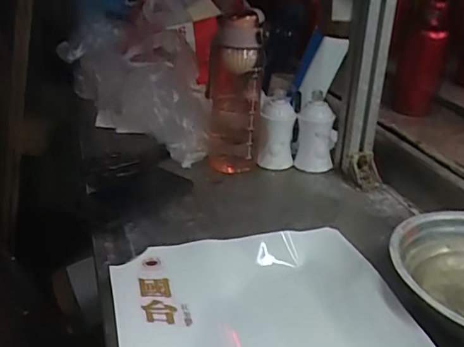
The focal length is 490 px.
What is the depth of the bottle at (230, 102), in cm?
72.5
